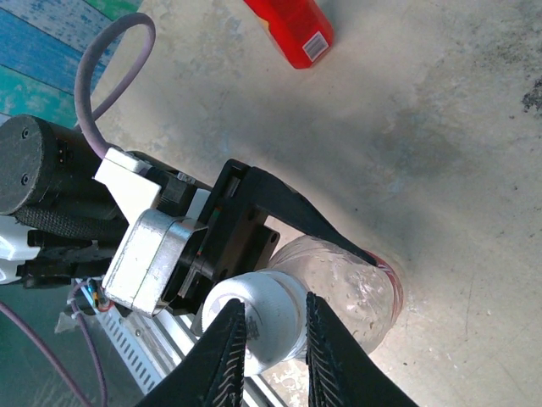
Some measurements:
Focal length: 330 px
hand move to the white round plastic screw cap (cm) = 0.1 left, then 0.9 down, then 0.2 forward
